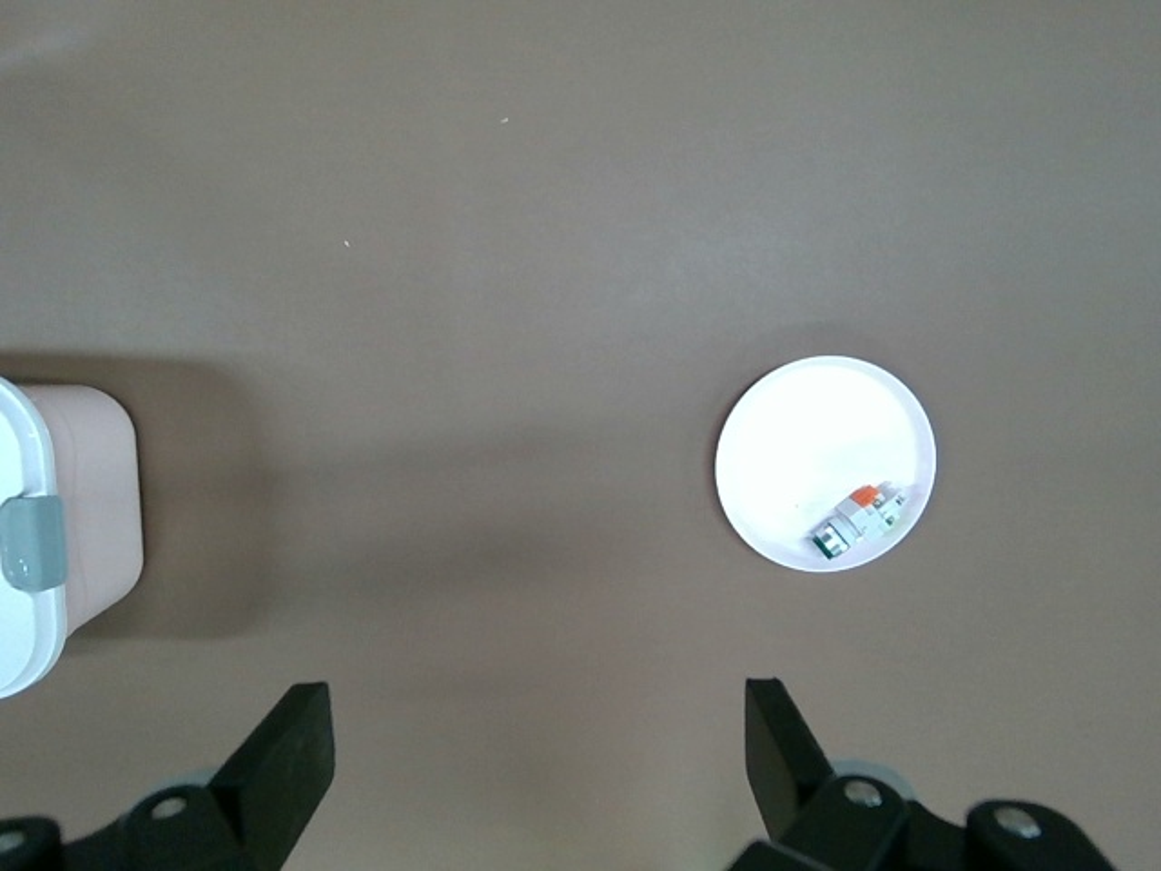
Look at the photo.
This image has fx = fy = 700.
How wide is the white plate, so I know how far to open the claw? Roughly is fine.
7 inches

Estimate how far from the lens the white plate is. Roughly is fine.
24 inches

